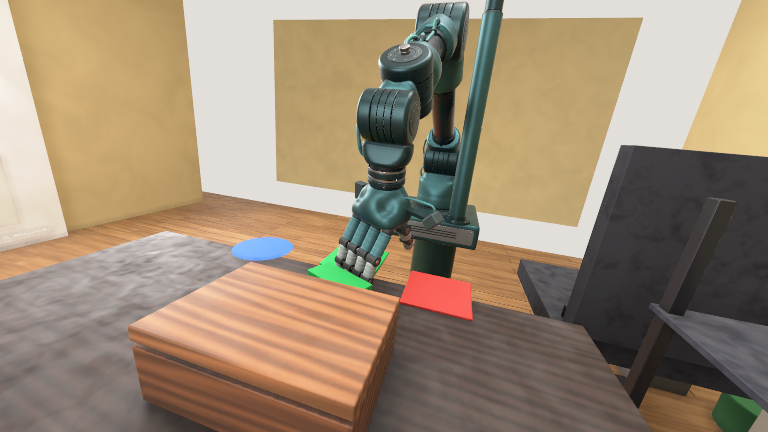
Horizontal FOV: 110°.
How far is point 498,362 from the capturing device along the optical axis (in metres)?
0.324

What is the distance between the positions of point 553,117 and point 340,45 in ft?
11.097

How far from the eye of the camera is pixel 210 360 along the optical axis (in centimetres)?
20.1

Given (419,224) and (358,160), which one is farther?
(358,160)

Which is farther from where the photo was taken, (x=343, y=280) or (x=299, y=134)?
(x=299, y=134)

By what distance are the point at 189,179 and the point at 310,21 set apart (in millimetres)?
3104

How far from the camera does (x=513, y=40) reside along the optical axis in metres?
3.677

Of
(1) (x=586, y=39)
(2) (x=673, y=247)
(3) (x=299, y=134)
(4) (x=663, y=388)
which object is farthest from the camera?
(3) (x=299, y=134)

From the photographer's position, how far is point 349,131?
15.138ft

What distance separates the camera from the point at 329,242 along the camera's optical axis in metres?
2.629

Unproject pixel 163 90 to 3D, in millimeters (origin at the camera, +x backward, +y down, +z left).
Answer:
(-2857, -1328, 2333)

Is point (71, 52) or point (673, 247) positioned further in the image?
point (71, 52)

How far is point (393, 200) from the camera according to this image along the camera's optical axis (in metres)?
0.409

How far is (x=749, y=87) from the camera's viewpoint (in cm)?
166.3

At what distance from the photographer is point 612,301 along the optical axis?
0.739 metres

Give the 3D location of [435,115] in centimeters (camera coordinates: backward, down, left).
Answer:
(-79.5, -29.6, -15.2)

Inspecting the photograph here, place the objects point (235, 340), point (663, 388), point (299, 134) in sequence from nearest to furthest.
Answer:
point (235, 340) < point (663, 388) < point (299, 134)

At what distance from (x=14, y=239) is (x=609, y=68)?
6.151 meters

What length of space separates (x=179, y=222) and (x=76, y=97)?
1.256m

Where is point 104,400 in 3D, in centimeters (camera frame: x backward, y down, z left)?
(-23.9, 16.4, 24.8)

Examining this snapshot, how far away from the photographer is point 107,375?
262 millimetres

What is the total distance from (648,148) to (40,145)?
3496 millimetres

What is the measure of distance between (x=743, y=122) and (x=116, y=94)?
188.03 inches
